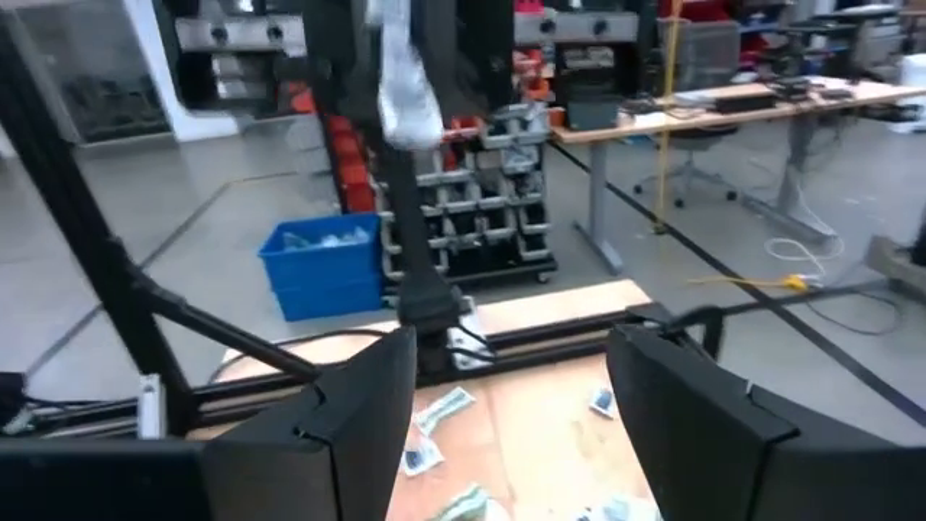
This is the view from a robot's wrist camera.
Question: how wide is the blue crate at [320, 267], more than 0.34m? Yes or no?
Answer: yes

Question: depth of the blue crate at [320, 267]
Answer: roughly 231.4cm

